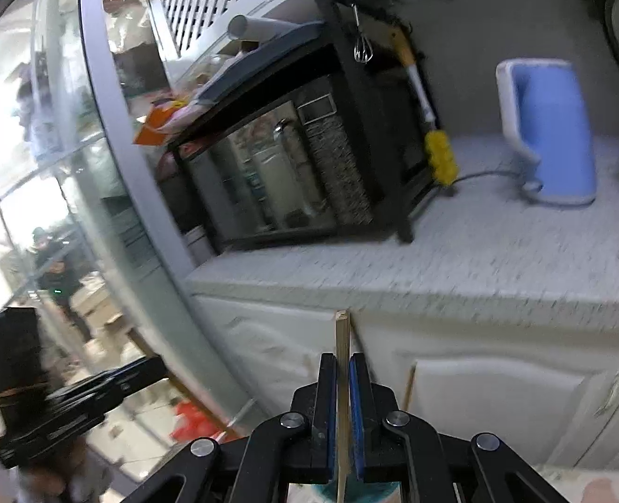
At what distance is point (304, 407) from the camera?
8.6cm

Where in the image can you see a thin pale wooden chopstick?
[343,336]

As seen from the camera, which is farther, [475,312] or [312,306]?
[312,306]

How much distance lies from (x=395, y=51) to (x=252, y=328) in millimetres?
627

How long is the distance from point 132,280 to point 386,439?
2.415 feet

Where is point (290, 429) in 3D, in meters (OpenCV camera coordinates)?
(-0.006, 0.049, 0.070)

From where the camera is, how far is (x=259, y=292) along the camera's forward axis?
1.607 ft

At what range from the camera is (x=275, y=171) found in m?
0.477

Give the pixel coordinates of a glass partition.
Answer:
(53, 191)

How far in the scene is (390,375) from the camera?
436mm

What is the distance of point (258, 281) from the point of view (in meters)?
0.482

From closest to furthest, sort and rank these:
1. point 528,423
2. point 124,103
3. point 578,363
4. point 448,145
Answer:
point 578,363 < point 528,423 < point 448,145 < point 124,103

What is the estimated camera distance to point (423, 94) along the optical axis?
0.455m

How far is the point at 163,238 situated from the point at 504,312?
724 mm

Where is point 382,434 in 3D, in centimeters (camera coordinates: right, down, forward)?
(2.1, 5.3, 7.0)

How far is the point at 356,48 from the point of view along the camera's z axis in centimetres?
31.0

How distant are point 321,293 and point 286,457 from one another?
0.331 metres

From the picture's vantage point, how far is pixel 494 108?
495 mm

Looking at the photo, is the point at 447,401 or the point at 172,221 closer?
the point at 447,401
